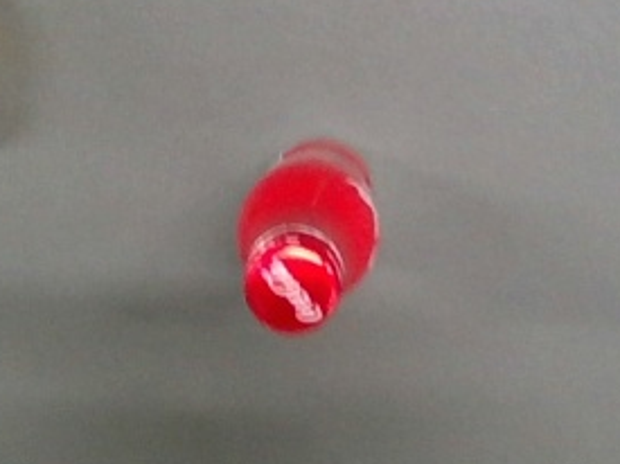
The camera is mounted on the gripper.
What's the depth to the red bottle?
roughly 23.9 cm

